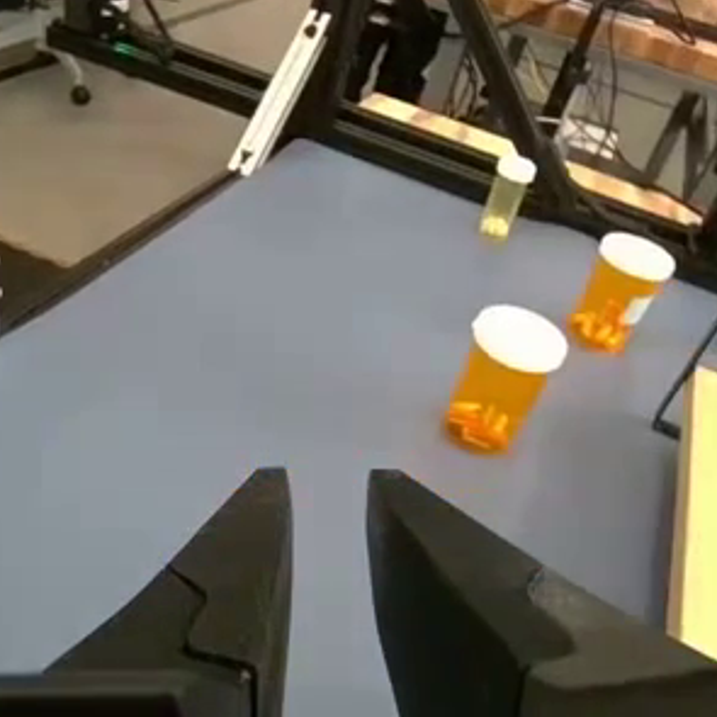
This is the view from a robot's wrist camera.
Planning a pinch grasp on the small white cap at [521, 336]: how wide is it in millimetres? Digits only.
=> 44
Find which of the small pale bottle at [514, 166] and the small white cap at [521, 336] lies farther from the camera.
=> small pale bottle
